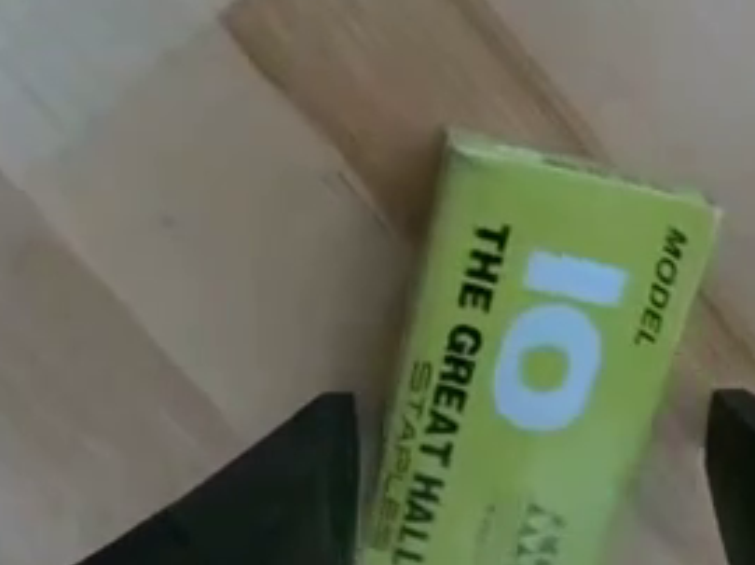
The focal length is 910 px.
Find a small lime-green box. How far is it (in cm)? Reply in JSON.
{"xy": [569, 247], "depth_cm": 9.3}
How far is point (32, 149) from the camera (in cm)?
9.8
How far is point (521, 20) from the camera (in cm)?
9.5
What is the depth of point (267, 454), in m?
0.09
